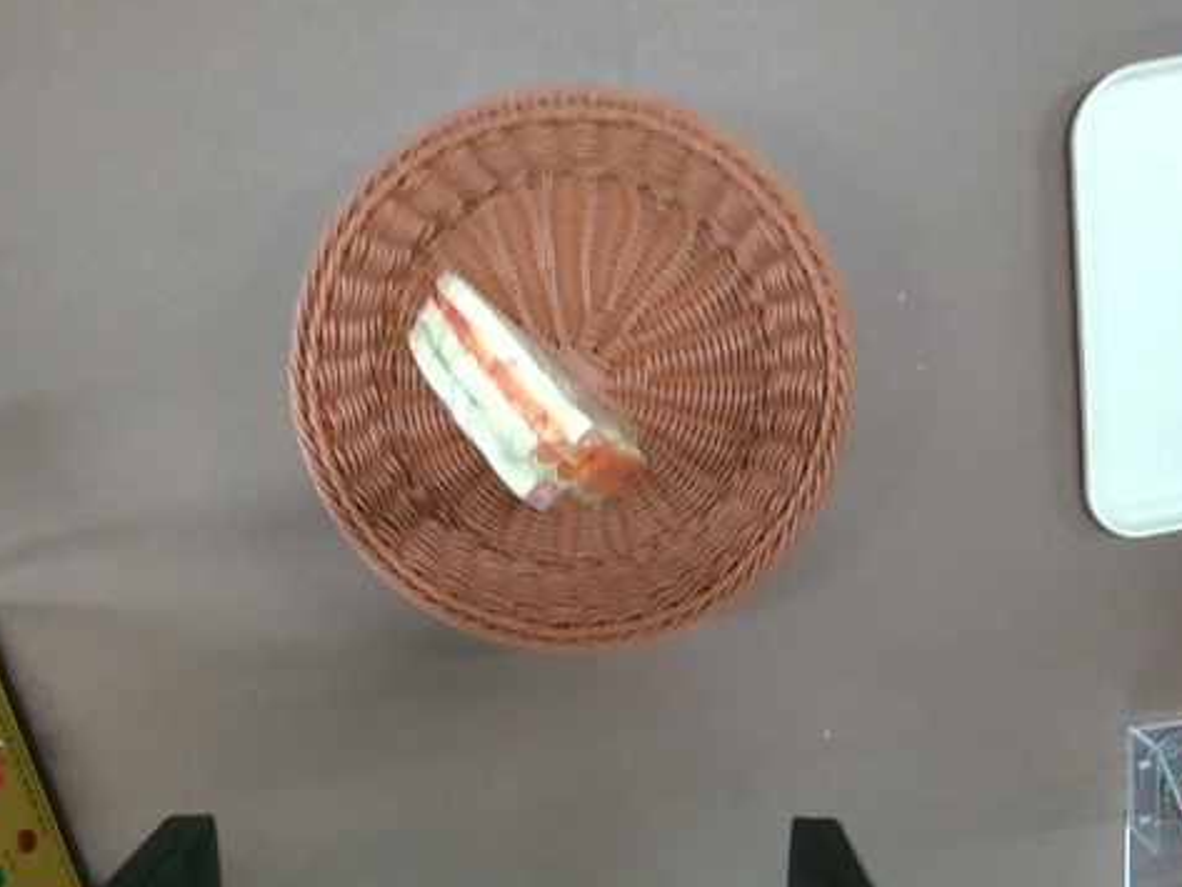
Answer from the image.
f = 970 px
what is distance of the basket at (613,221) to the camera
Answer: Approx. 526 mm
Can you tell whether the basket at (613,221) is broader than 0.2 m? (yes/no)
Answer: Yes
